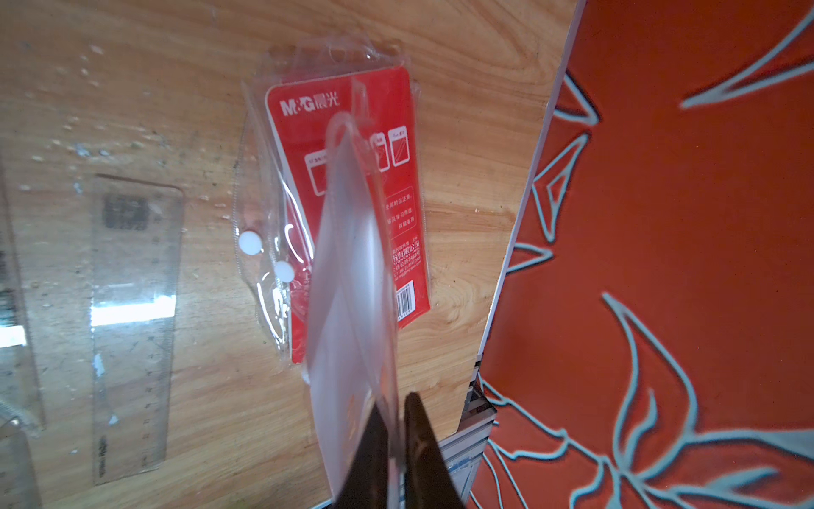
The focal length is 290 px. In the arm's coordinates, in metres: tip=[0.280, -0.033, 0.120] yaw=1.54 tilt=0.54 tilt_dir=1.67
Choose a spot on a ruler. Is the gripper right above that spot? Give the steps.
Ruler: pixel (137, 209)
Going straight down, the gripper lands at: (312, 273)
Error right in the image ~ -0.073 m
Error up in the image ~ 0.049 m
Image right, in the arm's axes = (cos(yaw), sin(yaw)) = (cos(1.54), sin(1.54)) = (0.031, 1.000)
Image up, in the arm's axes = (-sin(yaw), cos(yaw)) = (-1.000, 0.031)
Move = error right * image right + error up * image up = -0.073 * (0.031, 1.000) + 0.049 * (-1.000, 0.031) = (-0.051, -0.071) m
Goal = tip + move = (0.280, -0.033) + (-0.051, -0.071) = (0.229, -0.104) m
Distance to move = sqrt((-0.051)**2 + (-0.071)**2) = 0.087 m
Lined up (within 0.02 m)? 0.087 >= 0.02, so no
